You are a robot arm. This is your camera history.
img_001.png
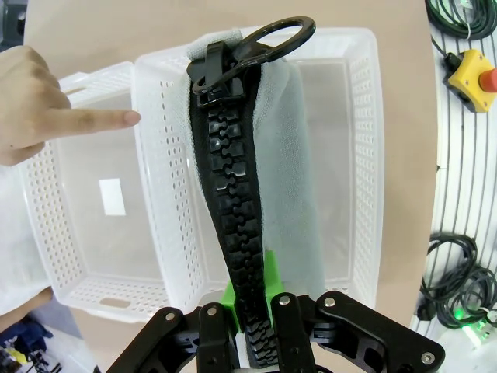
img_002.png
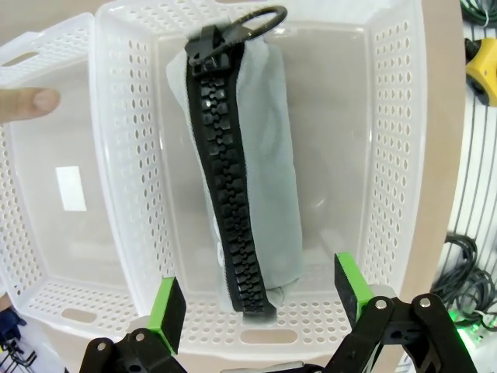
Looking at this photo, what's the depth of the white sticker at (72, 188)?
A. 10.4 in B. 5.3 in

A.

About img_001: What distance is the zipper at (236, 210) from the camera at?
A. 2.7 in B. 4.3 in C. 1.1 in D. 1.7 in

B.

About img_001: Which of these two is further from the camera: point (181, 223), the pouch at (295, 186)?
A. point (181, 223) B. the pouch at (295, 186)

A.

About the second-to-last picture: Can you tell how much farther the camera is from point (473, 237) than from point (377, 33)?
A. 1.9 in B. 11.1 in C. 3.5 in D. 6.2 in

D.

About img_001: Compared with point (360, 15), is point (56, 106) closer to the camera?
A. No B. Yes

B.

